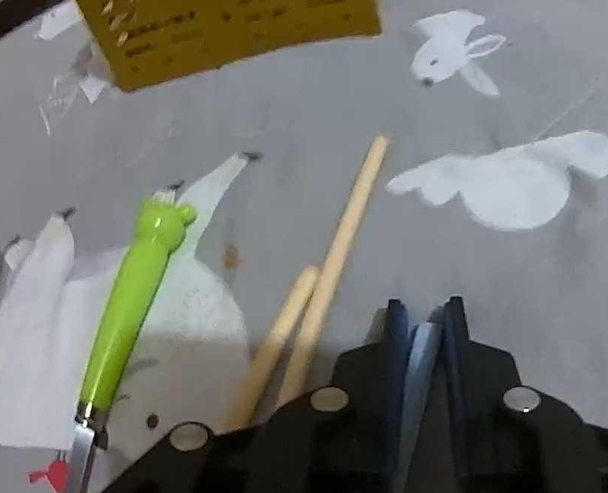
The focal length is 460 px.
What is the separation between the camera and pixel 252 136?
185mm

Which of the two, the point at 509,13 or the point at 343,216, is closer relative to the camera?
the point at 343,216

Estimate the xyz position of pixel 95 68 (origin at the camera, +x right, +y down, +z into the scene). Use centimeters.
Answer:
(-14.5, -10.9, 26.8)

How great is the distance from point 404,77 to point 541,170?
0.07 metres

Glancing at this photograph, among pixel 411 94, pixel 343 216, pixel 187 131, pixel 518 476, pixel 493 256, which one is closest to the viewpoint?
pixel 518 476

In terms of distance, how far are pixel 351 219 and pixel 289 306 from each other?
35 mm

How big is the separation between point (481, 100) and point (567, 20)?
0.07m

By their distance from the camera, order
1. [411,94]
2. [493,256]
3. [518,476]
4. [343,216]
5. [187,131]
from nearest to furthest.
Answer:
[518,476] → [493,256] → [343,216] → [411,94] → [187,131]

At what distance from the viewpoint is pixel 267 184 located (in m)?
0.17

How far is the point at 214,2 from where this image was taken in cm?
19.4

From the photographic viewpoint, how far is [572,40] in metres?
0.16

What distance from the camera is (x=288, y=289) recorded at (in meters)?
0.14

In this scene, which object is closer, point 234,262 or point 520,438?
point 520,438

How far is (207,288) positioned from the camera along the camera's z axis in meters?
0.15

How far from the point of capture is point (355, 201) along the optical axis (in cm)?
15.1

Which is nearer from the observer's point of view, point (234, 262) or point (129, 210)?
point (234, 262)

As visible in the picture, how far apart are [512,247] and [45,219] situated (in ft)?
0.69

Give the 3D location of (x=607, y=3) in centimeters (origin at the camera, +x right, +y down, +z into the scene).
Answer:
(14.7, -12.2, 17.0)

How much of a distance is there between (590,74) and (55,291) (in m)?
0.24

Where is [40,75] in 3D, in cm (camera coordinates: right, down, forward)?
(-21.2, -11.8, 29.7)

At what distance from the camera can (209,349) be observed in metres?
0.14

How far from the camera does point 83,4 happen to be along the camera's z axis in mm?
195

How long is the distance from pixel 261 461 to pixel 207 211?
0.376ft
